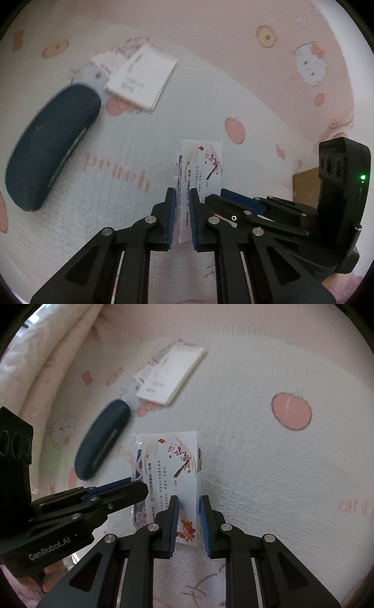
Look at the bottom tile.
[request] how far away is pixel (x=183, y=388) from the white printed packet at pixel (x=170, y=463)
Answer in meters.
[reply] 0.126 meters.
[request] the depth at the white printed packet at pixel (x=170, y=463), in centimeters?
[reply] 11.8 centimeters.
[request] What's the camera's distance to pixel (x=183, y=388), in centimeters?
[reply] 18.8 centimeters.
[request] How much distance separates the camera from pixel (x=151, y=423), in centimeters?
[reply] 19.2 centimeters.
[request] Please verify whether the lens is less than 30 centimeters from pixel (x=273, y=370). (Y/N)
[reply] Y.
